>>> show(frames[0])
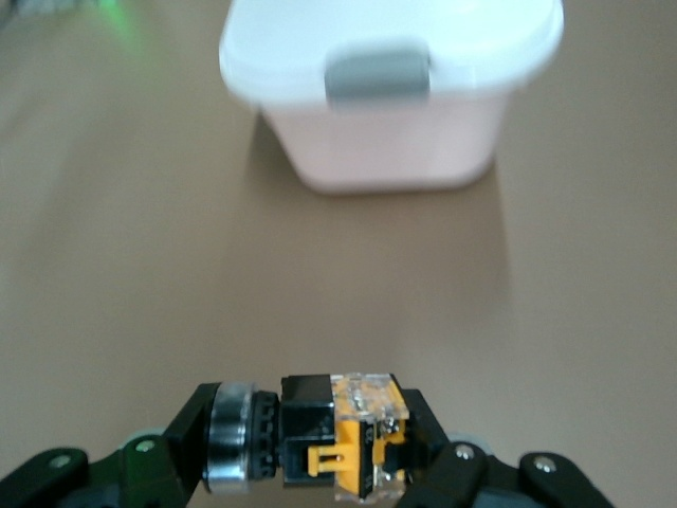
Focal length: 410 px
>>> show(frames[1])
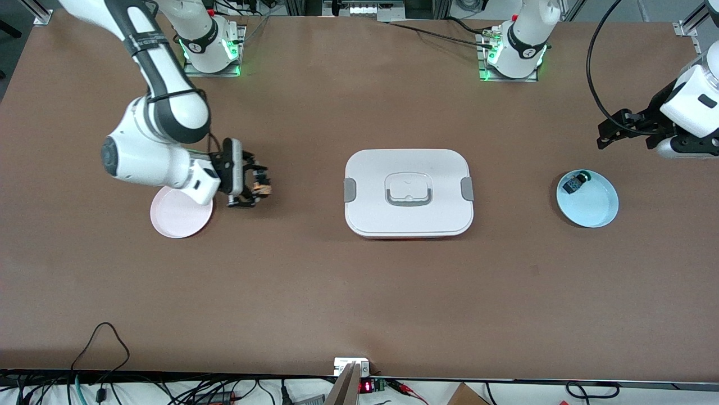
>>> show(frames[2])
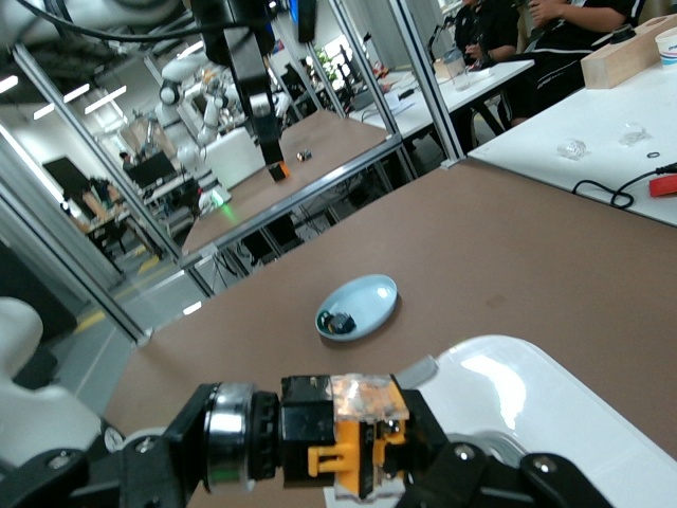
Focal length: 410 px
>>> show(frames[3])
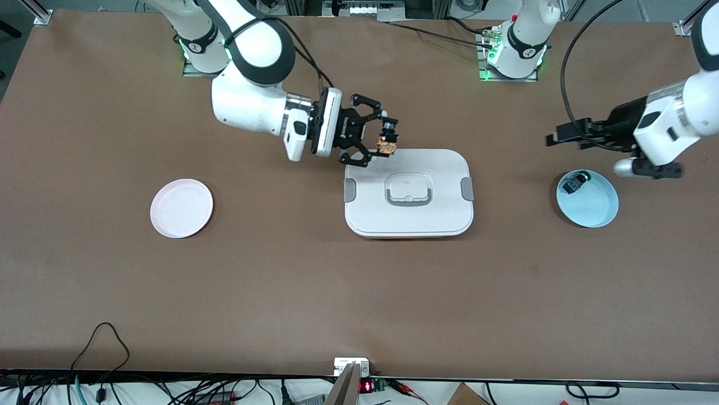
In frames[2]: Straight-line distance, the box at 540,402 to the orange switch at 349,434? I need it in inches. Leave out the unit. 10.4
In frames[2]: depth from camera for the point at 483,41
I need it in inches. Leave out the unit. 88.0
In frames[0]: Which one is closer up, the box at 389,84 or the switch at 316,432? switch
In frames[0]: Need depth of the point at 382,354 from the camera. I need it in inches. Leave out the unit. 12.7
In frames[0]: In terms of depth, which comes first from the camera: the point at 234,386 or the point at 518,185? point at 234,386
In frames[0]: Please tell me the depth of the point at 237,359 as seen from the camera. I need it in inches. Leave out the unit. 13.4
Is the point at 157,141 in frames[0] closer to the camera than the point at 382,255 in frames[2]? yes
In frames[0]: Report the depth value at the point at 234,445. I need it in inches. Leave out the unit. 4.8
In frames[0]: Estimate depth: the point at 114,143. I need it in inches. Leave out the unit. 19.8
